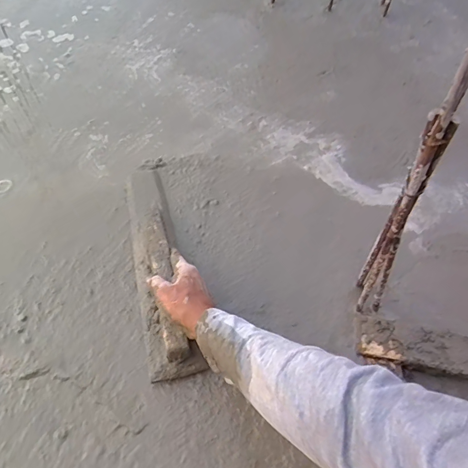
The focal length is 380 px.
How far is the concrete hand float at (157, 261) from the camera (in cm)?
61.5
